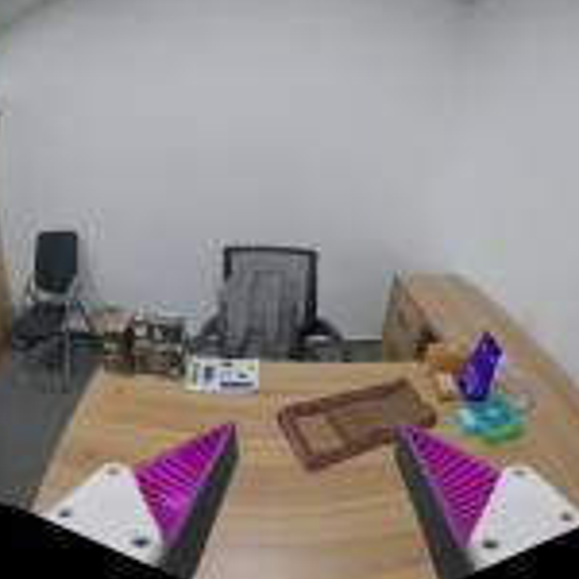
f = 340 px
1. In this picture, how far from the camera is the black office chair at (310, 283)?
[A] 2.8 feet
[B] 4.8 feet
B
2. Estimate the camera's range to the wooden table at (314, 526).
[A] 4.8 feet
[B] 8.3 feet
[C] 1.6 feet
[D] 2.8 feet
C
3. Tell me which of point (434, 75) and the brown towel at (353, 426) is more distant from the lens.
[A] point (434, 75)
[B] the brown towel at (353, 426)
A
